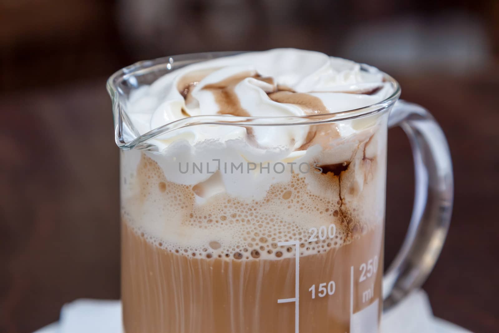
- the glass handle at 424,202 farther than the point at 265,241 by: 6 centimetres
- sensor-to-whipped cream topping at 256,157 distance: 19 centimetres
- sensor-to-point at 201,252 distance: 20 centimetres
- closest between the glass rim and the point at 75,285: The glass rim
- est. distance the glass handle at 424,202 to the point at 265,241: 8 centimetres
